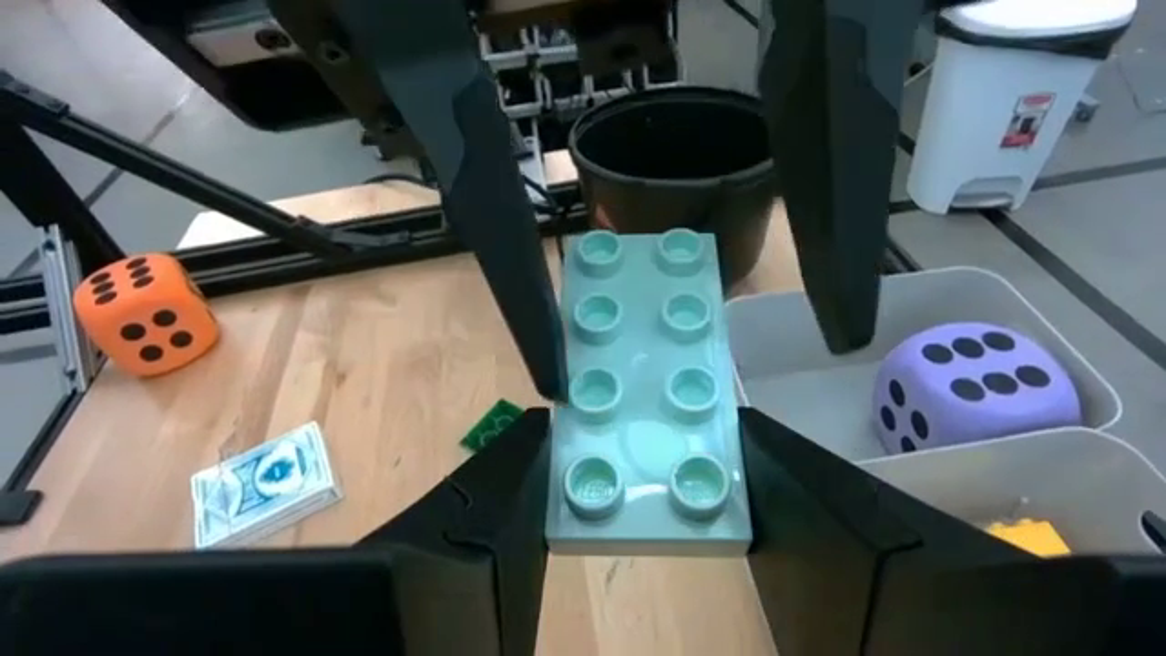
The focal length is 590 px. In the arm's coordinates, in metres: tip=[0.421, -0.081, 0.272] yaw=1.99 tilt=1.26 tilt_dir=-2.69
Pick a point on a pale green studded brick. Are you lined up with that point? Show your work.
Pale green studded brick: at (642, 394)
Going straight down, the gripper lands at: (642, 431)
Error right in the image ≈ 0.000 m
Error up in the image ≈ 0.000 m
Image right, in the arm's axes = (cos(yaw), sin(yaw)) = (cos(1.99), sin(1.99)) = (-0.407, 0.913)
Image up, in the arm's axes = (-sin(yaw), cos(yaw)) = (-0.913, -0.407)
Move = error right × image right + error up × image up = 0.000 × (-0.407, 0.913) + 0.000 × (-0.913, -0.407) = (0.000, 0.000) m
New position = tip + move = (0.421, -0.081) + (0.000, 0.000) = (0.421, -0.081) m
Distance to move = √(0.000² + 0.000²) = 0.000 m
Lined up (within 0.02 m)? 0.000 < 0.02, so yes
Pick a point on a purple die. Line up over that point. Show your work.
Purple die: at (964, 387)
Going straight down, the gripper lands at: (642, 431)
Error right in the image ≈ 0.184 m
Error up in the image ≈ 0.161 m
Image right, in the arm's axes = (cos(yaw), sin(yaw)) = (cos(1.99), sin(1.99)) = (-0.407, 0.913)
Image up, in the arm's axes = (-sin(yaw), cos(yaw)) = (-0.913, -0.407)
Move = error right × image right + error up × image up = 0.184 × (-0.407, 0.913) + 0.161 × (-0.913, -0.407) = (-0.222, 0.102) m
New position = tip + move = (0.421, -0.081) + (-0.222, 0.102) = (0.199, 0.021) m
Distance to move = √((-0.222)² + 0.102²) = 0.244 m
Lined up before moving (within 0.02 m)? 0.244 ≥ 0.02, so no
